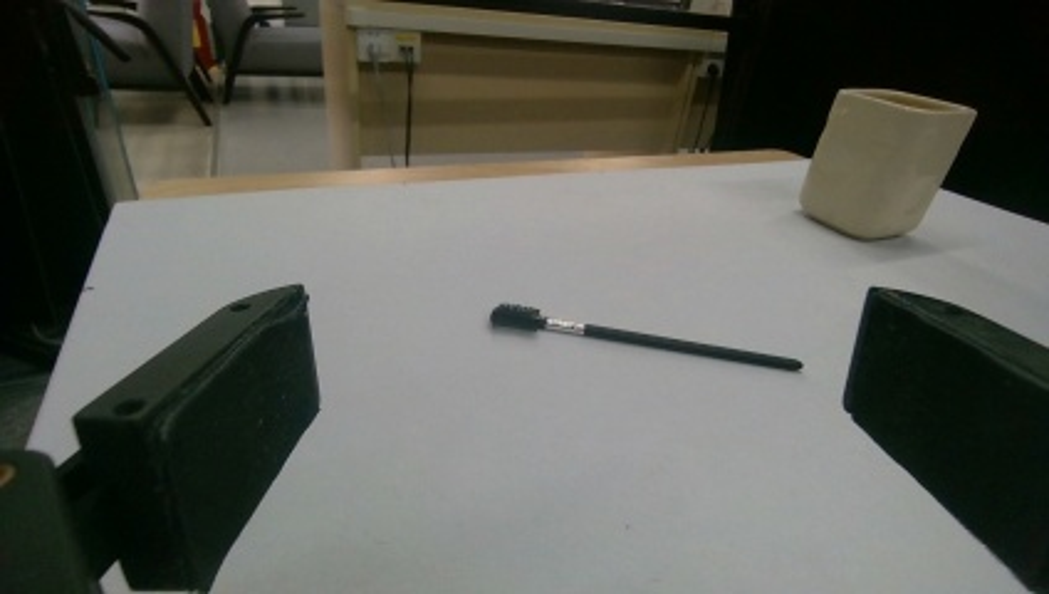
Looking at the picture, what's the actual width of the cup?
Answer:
98 millimeters
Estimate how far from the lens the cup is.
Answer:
408 millimeters
